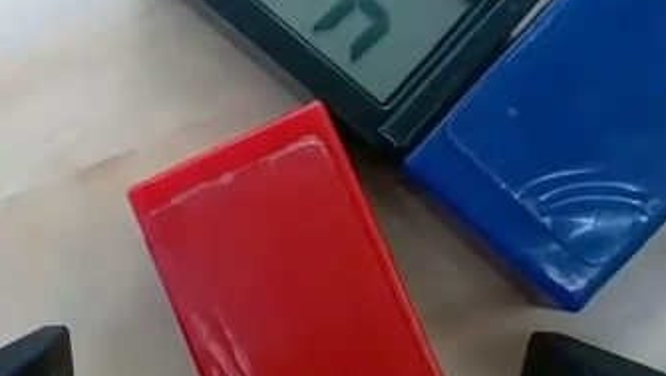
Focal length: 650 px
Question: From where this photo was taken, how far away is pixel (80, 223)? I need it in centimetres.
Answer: The depth is 11.0cm.

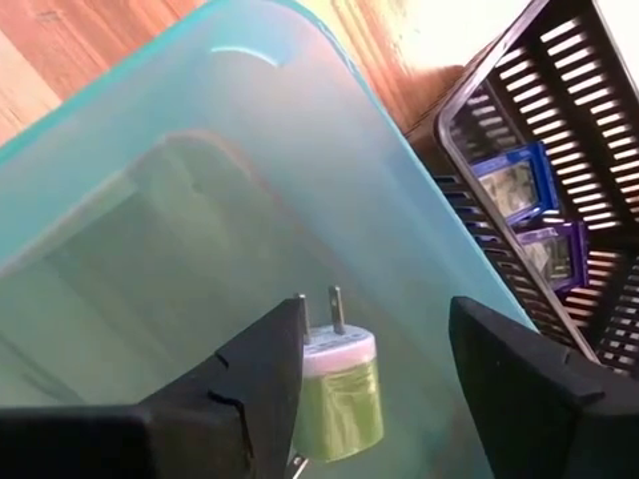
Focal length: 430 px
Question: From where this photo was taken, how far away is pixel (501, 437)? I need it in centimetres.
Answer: The depth is 7.9cm.

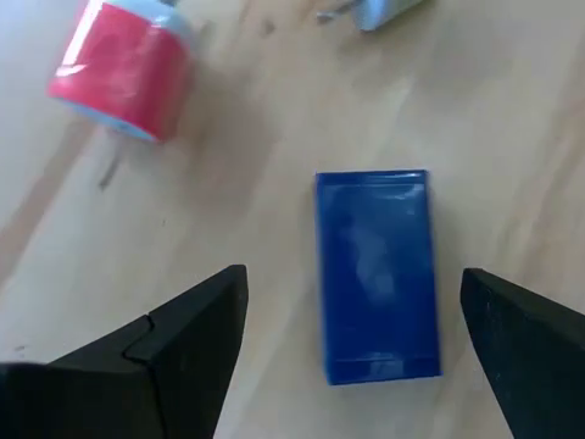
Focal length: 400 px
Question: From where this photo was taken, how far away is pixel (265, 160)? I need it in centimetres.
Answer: The depth is 13.2cm.

